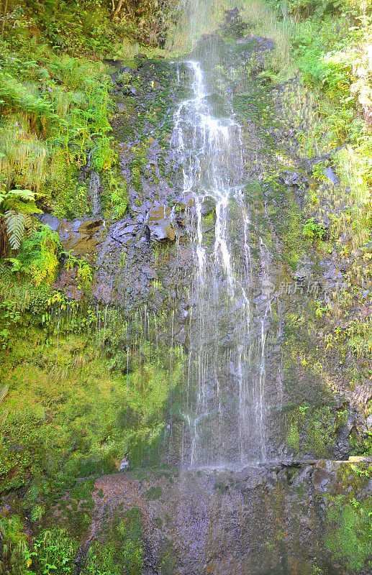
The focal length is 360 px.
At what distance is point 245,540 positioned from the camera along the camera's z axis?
556 cm

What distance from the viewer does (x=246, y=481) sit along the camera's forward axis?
19.9ft

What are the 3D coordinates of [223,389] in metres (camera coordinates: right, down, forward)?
(0.76, 2.07, 7.34)

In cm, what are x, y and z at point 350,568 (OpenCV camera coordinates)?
(239, 409, 526)

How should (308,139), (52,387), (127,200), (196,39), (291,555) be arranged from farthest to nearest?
(196,39) → (308,139) → (127,200) → (52,387) → (291,555)

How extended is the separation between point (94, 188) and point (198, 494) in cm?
652

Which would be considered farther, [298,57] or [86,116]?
[298,57]

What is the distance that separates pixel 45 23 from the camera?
989cm

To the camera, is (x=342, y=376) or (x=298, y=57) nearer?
(x=342, y=376)

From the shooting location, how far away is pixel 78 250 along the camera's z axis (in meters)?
7.47

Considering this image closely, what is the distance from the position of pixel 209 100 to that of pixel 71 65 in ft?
13.4

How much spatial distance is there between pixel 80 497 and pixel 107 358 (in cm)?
243

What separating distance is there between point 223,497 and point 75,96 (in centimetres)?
902

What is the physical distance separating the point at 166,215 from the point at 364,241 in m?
4.53

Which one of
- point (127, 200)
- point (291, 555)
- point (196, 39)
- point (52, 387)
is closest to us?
point (291, 555)

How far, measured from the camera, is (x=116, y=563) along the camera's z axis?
5309 mm

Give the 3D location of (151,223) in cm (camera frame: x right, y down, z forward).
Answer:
(-77, -143, 811)

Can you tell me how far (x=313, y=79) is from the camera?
34.4 ft

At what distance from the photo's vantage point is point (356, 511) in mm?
5652

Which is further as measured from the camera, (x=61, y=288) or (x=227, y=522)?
(x=61, y=288)

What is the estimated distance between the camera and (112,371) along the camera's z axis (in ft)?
23.7

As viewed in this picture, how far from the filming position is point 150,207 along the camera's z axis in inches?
332

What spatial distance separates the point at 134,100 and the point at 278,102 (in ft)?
14.3
